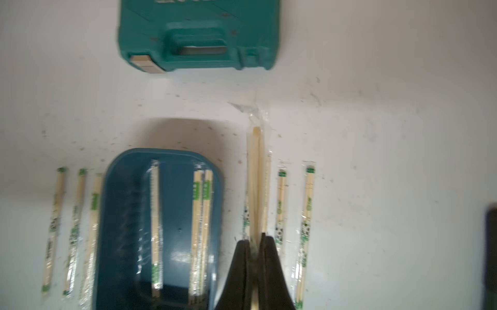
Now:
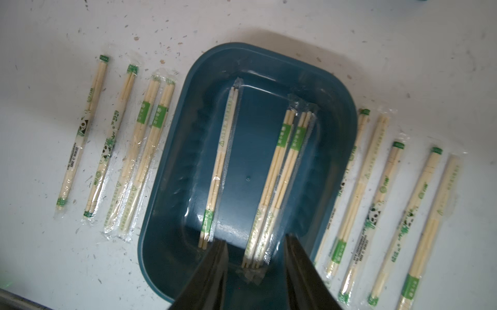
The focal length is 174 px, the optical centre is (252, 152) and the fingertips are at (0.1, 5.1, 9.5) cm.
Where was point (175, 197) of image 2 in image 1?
[124, 262]
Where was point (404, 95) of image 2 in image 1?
[277, 136]
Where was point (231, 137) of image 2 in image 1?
[159, 203]
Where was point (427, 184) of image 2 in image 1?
[311, 198]
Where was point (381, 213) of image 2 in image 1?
[284, 229]
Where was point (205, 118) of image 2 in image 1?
[136, 195]
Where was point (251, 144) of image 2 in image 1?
[175, 203]
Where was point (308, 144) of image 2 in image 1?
[214, 192]
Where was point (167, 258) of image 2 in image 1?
out of view
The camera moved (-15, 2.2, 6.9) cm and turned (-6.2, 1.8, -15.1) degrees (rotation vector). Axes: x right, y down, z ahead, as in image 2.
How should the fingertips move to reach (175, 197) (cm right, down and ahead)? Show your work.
Same point in image 1: (124, 262)
Lens distortion: small
Corrected for the turn = (124, 262) rotated by (6.2, -1.8, 15.1) degrees = (101, 204)
Disparity in x = 101 - 175 = -74 px
Pixels from centre = 101 - 252 = -151 px
Depth = (focal length * move right - pixels from centre * move ahead) / disparity = (174 * (-15) - (-151) * 6.9) / (-74) = (-2610 - (-1041.9)) / (-74) = -1568.1 / (-74) = 21.2 cm
Right of the camera ~ -9.4 cm
Down from the camera ~ 5.2 cm
Offset = (right, down, depth) - fingertips = (-9.4, 5.2, 21.2) - (0.1, 5.1, 9.5) = (-9.5, 0.1, 11.7) cm
Would closing now pinch that exact spot? no
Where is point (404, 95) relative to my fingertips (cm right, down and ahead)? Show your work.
Same point in image 1: (277, 136)
Lens distortion: small
Corrected for the turn = (277, 136) rotated by (6.2, -1.8, 15.1) degrees = (278, 124)
Disparity in x = 278 - 404 = -126 px
Pixels from centre = 278 - 252 = 26 px
Depth = (focal length * move right - pixels from centre * move ahead) / disparity = (174 * (-15) - 26 * 6.9) / (-126) = (-2610 - 179.4) / (-126) = -2789.4 / (-126) = 22.1 cm
Right of the camera ~ 19.4 cm
Down from the camera ~ -6.7 cm
Offset = (right, down, depth) - fingertips = (19.4, -6.7, 22.1) - (0.1, 5.1, 9.5) = (19.3, -11.8, 12.6) cm
Would closing now pinch that exact spot? no
